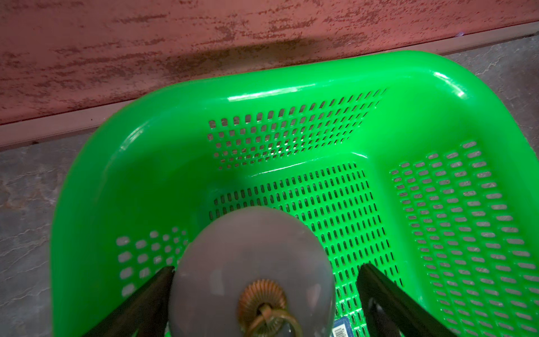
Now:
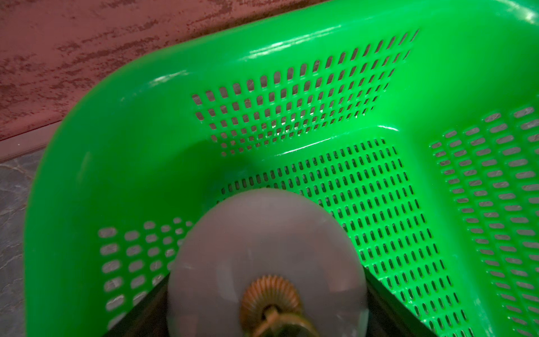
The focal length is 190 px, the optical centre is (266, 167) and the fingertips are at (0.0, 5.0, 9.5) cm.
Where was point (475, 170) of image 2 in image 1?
[421, 194]
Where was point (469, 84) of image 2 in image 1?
[418, 130]
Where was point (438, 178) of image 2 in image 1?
[395, 198]
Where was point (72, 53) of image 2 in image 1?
[70, 56]
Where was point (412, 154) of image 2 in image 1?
[376, 177]
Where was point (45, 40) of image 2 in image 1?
[45, 41]
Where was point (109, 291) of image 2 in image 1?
[124, 295]
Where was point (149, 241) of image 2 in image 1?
[154, 249]
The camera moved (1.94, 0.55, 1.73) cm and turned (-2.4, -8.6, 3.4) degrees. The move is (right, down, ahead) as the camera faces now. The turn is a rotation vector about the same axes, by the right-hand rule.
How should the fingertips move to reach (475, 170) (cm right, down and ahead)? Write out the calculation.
Match in image 1: (421, 194)
Lens distortion: small
Corrected for the turn = (421, 194) rotated by (2.4, 8.6, -3.4) degrees = (476, 178)
Parallax in y = 178 − 170 = 8 px, too small to triangulate
Depth ≈ 13.3 cm
Right of the camera ≈ 14.8 cm
Down from the camera ≈ 0.2 cm
Offset = (right, down, depth) − fingertips = (14.8, 0.2, 13.3) − (0.0, 5.0, 9.5) = (14.8, -4.8, 3.8) cm
Between the fingers? no
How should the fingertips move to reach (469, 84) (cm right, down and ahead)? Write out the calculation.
Match in image 1: (418, 130)
Lens distortion: small, but non-square pixels can throw off triangulation
Depth ≈ 11.9 cm
Right of the camera ≈ 12.8 cm
Down from the camera ≈ -4.9 cm
Offset = (right, down, depth) − fingertips = (12.8, -4.9, 11.9) − (0.0, 5.0, 9.5) = (12.8, -9.9, 2.4) cm
Between the fingers? no
